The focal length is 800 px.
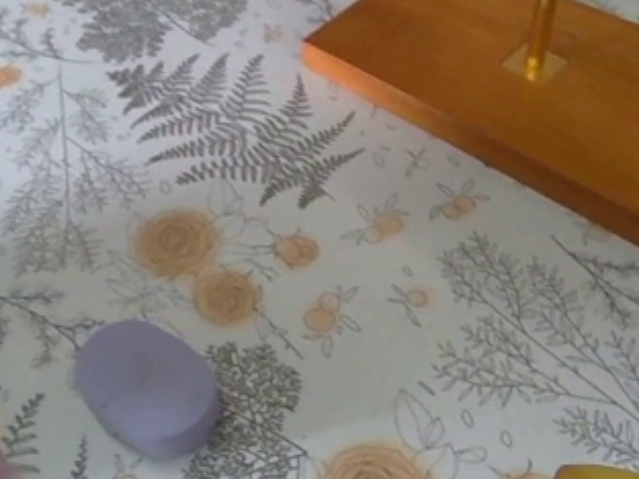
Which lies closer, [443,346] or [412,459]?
[412,459]

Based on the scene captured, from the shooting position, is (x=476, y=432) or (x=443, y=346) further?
(x=443, y=346)

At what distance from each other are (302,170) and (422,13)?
12.2 centimetres

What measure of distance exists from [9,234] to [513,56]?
27.0 centimetres

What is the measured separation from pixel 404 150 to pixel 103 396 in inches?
7.66

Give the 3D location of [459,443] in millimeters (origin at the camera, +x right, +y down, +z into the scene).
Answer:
(51, 75, 307)

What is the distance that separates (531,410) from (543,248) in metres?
0.08

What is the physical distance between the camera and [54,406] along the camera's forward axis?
0.32 m

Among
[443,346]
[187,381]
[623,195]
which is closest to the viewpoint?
[187,381]

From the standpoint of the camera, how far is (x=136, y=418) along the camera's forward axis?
0.29m

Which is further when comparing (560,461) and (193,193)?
(193,193)

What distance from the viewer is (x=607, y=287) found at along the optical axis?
0.35m

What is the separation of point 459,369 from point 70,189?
20.9 centimetres

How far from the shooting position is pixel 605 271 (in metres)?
0.35

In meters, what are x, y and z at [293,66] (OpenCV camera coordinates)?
(-0.015, -0.098, 0.450)

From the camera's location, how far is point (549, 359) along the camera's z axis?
32.9 cm

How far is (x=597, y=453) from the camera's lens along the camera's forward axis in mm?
304

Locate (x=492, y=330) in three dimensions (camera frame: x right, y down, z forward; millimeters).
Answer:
(70, 37, 338)

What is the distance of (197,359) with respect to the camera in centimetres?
30.3

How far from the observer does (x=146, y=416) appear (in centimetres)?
28.8

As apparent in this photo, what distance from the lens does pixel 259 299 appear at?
35.0 centimetres

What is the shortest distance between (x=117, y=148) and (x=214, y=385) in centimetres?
16.9

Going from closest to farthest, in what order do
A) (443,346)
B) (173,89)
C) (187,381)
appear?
1. (187,381)
2. (443,346)
3. (173,89)
